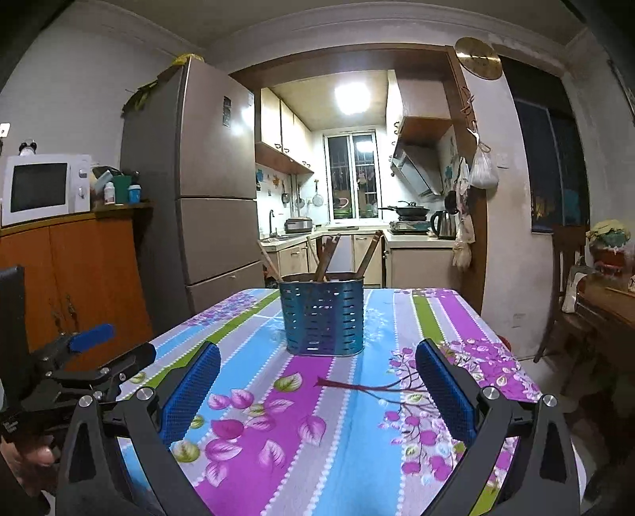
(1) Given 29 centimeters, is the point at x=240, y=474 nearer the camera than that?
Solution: Yep
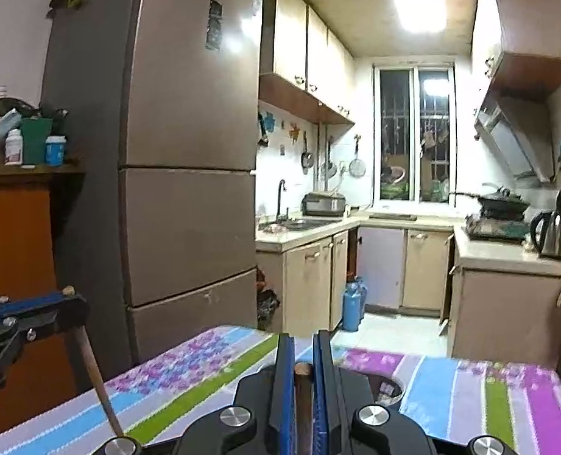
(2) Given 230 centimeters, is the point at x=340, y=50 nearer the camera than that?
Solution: Nope
